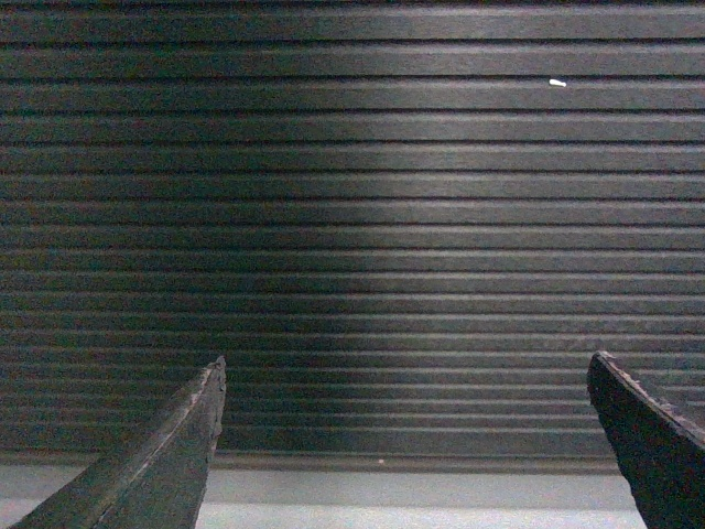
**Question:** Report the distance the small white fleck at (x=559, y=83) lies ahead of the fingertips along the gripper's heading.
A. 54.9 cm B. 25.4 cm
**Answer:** B

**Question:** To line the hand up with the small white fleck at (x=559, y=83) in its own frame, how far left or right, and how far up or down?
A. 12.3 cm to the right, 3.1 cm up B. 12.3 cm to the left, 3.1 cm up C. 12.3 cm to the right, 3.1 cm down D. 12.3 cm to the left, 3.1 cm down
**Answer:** A

